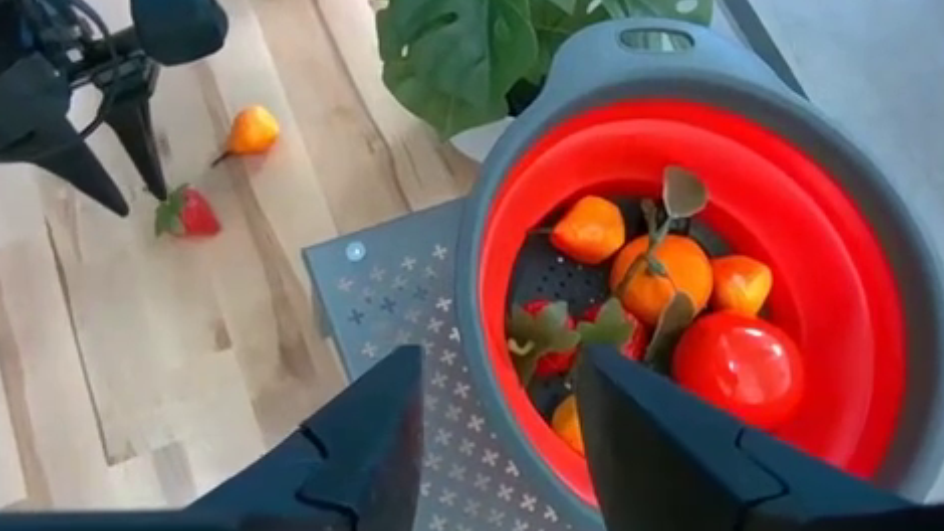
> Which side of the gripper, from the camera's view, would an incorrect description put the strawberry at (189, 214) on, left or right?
Right.
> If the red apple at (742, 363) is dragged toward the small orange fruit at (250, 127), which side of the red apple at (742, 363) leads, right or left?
Left.
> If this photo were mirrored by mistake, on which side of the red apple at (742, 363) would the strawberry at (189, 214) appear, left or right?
Right.
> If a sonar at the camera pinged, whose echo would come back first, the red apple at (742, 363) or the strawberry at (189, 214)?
The red apple.
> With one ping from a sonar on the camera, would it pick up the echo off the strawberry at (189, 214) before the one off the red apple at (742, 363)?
No.
